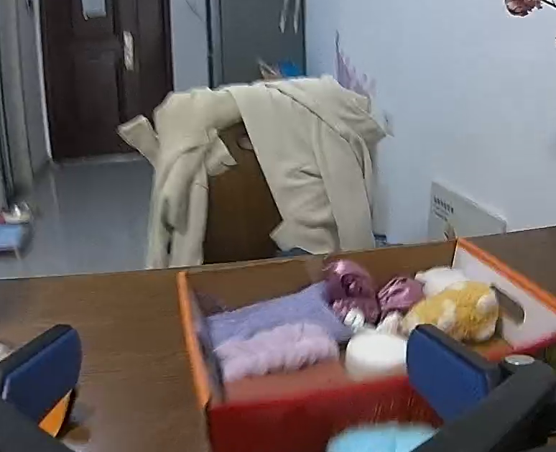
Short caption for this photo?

Box of soft items on a table

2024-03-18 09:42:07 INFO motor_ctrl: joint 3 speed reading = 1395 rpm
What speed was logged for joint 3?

The logged speed for joint 3 was 1395 rpm.

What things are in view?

There is a table, an open box of soft items, a chair with a cream garment over it, a dark door and blue gripper pads.

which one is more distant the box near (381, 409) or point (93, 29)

point (93, 29)

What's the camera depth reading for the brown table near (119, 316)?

approximately 0.59m

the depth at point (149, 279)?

approximately 0.69m

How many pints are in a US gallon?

8 pints

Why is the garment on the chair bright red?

It isn't red; the garment draped over the chair is cream.

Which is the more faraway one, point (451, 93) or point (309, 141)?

point (451, 93)

